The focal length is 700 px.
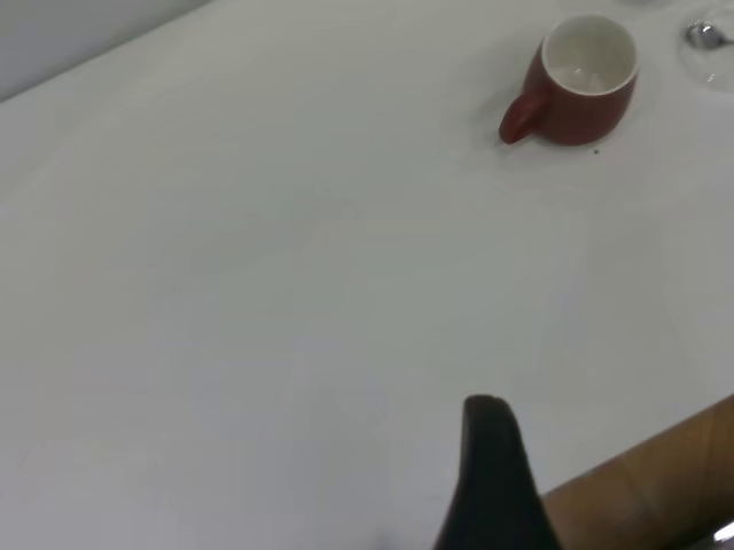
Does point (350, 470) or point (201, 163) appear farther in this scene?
point (201, 163)

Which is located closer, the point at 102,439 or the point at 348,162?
the point at 102,439

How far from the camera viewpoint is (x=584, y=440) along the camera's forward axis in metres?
0.581

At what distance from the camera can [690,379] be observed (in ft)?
1.934

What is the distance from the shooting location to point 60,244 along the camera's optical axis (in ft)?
2.189

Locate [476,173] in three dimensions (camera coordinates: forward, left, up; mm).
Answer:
(655, -95, 103)

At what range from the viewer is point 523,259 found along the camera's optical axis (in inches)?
24.75

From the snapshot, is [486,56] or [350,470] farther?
[486,56]

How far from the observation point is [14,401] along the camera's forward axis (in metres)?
0.628

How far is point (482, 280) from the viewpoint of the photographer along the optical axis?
62.6 centimetres

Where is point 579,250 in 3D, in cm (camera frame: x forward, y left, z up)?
(62.7, -18.2, 2.9)

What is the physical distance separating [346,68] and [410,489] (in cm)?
40.4

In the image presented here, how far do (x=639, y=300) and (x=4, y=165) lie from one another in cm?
61.1

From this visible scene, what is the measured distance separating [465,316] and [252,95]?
0.303 metres

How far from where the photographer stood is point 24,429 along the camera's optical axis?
2.033 ft

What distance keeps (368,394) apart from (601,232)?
253 mm

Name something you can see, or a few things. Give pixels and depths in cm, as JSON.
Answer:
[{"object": "red cup", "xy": [579, 79], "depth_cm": 64.7}]

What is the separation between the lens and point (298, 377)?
614 millimetres
